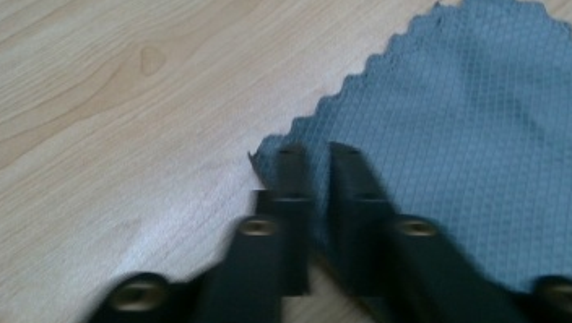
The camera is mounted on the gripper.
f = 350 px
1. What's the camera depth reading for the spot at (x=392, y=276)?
7.1 cm
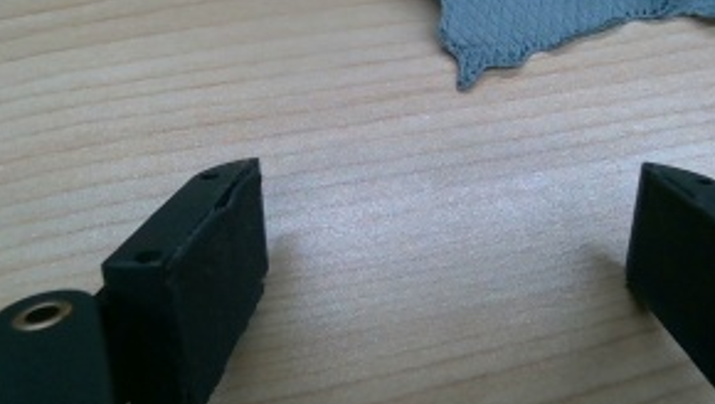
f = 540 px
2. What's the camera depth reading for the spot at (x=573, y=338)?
9.7 cm
